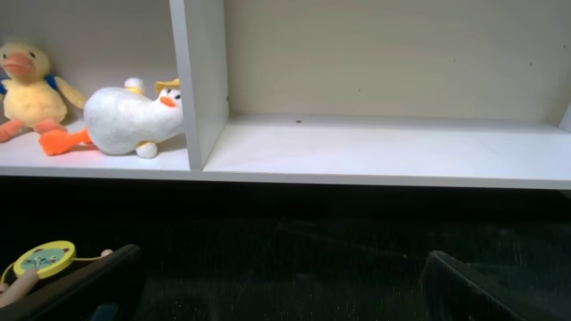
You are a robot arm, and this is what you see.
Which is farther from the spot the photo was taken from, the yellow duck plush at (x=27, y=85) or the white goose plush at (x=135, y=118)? The yellow duck plush
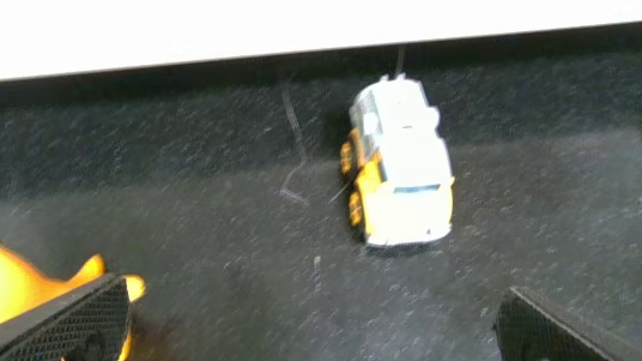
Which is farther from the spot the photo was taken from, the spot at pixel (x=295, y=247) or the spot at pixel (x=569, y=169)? The spot at pixel (x=569, y=169)
